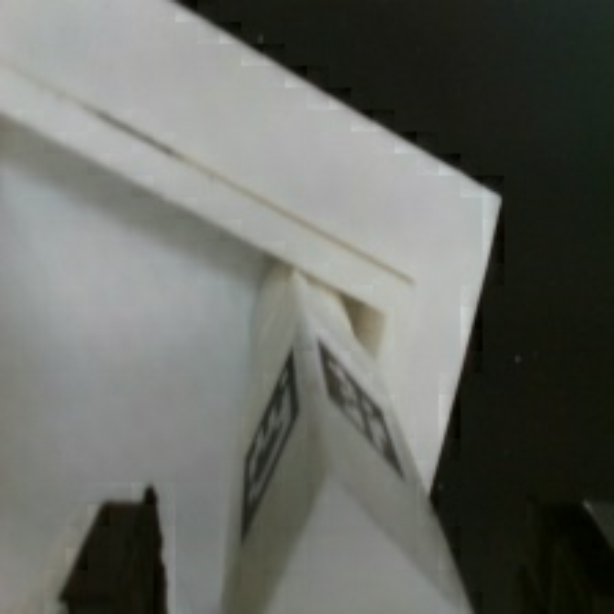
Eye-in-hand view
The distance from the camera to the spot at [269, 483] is 3 inches.
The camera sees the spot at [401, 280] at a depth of 5 inches.
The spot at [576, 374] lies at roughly 7 inches from the camera.
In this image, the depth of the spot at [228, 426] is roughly 6 inches.
